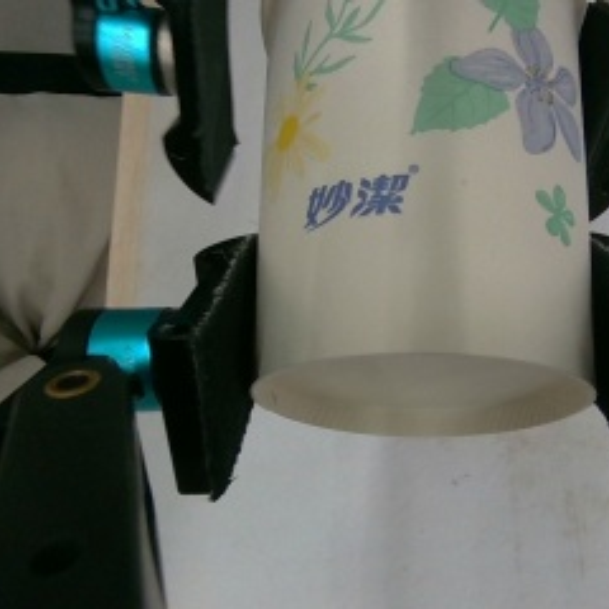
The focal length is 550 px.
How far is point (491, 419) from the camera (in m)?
0.103
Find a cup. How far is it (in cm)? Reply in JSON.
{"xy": [427, 341], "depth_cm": 6.9}
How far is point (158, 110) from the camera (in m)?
0.231
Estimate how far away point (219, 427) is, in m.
0.082
